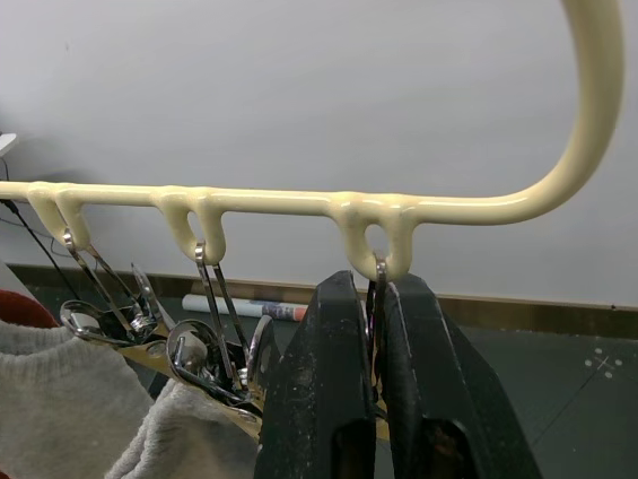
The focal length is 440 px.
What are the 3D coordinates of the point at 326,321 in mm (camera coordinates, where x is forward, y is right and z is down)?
(76, 1, 14)

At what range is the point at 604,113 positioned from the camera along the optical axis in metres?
0.08

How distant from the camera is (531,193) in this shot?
0.263 feet

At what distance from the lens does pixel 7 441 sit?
0.23m

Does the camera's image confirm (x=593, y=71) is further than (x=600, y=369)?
No

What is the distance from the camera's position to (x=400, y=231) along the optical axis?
3.68 inches

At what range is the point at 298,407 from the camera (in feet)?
0.21

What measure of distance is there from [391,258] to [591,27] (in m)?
0.06

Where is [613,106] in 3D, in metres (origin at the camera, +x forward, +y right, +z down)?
(0.076, 0.052, -0.023)

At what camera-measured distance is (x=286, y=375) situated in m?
0.07

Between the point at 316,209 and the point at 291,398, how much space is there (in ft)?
0.15

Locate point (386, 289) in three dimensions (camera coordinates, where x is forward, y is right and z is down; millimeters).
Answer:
(89, 13, 10)

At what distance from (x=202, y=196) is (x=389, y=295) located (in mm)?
55

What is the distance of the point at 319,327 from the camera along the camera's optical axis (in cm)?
7.5

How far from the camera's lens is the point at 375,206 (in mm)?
94

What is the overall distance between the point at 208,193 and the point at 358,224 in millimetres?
41

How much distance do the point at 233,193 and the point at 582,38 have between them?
0.08 m

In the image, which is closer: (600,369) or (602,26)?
(602,26)

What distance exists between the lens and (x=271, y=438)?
0.06 metres

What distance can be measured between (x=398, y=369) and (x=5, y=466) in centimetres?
25.8
